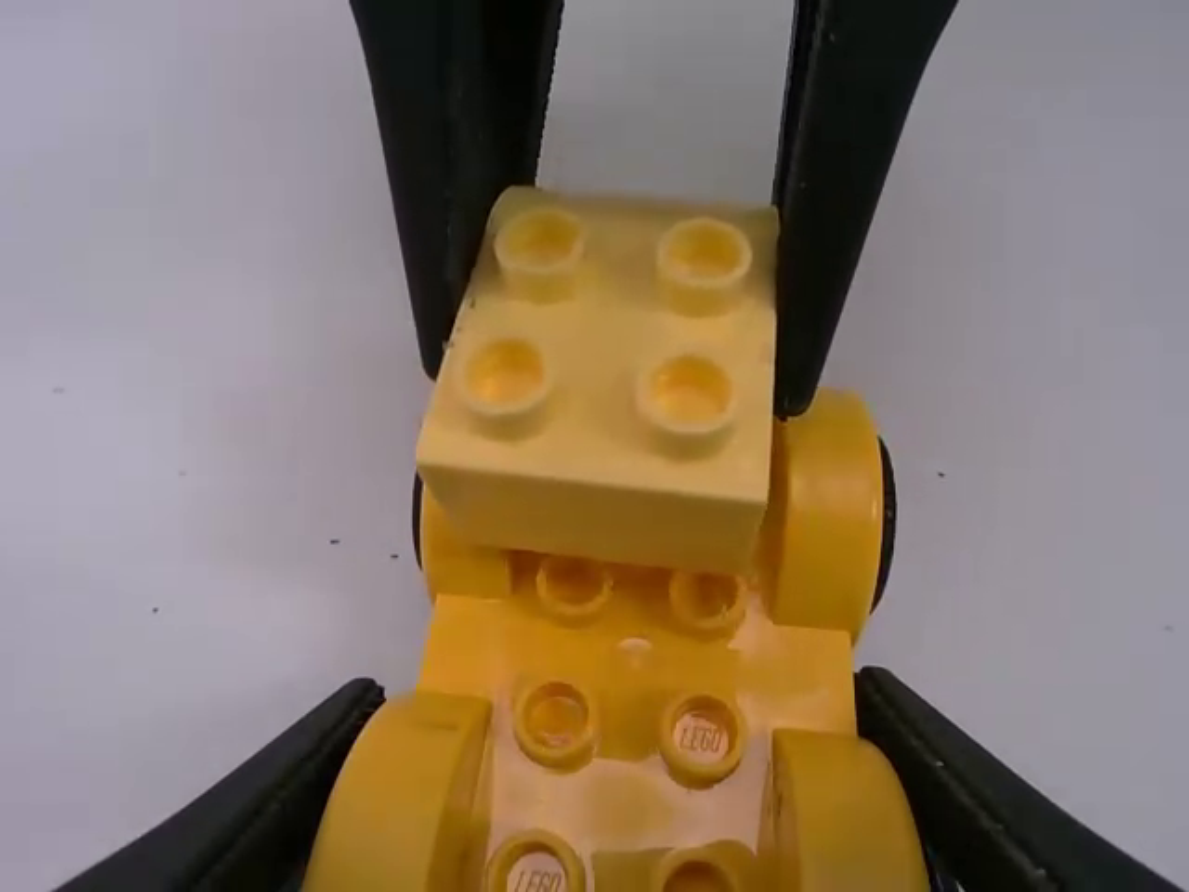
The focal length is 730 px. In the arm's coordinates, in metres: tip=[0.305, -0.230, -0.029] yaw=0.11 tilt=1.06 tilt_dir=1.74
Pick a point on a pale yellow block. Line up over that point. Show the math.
Pale yellow block: at (597, 428)
Going straight down, the gripper lands at: (614, 716)
Gap right in the picture ≈ 0.003 m
Gap up in the picture ≈ 0.015 m
Picture right, in the arm's axes = (cos(yaw), sin(yaw)) = (cos(0.11), sin(0.11)) = (0.994, 0.110)
Picture up, in the arm's axes = (-sin(yaw), cos(yaw)) = (-0.110, 0.994)
Move = gap right × picture right + gap up × picture up = 0.003 × (0.994, 0.110) + 0.015 × (-0.110, 0.994) = (0.001, 0.015) m
New position = tip + move = (0.305, -0.230) + (0.001, 0.015) = (0.306, -0.215) m
Distance to move = √(0.001² + 0.015²) = 0.015 m
Lined up already (within 0.02 m)? 0.015 < 0.02, so yes
